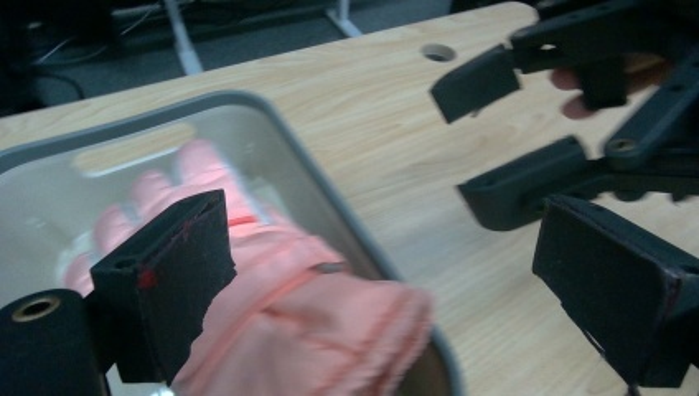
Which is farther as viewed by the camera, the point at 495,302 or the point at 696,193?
the point at 495,302

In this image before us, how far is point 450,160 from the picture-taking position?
0.37 metres

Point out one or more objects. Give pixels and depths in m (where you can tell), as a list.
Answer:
- tub [330, 190]: 0.217 m
- glove [281, 304]

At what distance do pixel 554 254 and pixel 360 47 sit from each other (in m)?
0.47

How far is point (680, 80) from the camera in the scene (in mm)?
105

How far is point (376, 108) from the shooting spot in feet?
1.36

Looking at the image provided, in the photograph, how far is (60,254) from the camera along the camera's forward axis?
0.880ft

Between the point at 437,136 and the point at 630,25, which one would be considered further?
the point at 437,136

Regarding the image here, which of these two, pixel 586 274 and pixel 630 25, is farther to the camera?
pixel 630 25

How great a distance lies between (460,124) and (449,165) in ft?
0.23

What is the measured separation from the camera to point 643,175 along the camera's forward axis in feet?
0.33

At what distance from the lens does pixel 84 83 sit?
4.542ft

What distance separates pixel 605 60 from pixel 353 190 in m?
0.21

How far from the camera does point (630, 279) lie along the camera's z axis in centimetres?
6.6

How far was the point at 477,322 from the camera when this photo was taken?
0.858ft

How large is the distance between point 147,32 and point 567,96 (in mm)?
1810

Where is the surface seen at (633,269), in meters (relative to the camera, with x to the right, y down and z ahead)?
(0.053, 0.013, 0.066)

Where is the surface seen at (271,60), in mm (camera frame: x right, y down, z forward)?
(-102, -181, 467)
